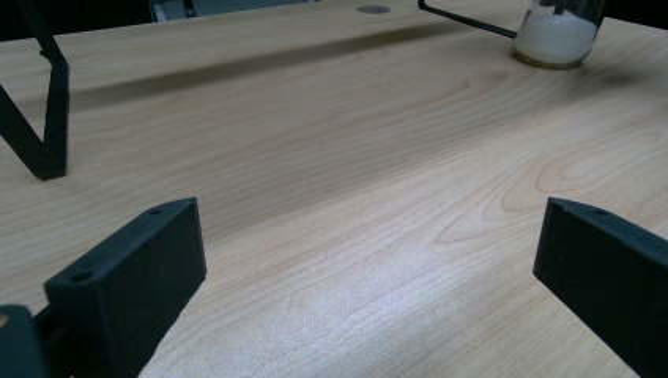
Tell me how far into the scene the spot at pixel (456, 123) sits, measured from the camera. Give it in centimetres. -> Maybe 18.4 cm.
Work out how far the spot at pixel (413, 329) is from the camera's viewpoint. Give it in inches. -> 3.8 in, roughly.
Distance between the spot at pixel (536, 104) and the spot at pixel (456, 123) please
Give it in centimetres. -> approx 5.8 cm
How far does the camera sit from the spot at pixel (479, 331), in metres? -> The depth is 0.096 m.
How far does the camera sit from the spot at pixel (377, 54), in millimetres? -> That's 264 mm.
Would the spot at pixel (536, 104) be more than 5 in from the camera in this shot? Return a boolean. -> True
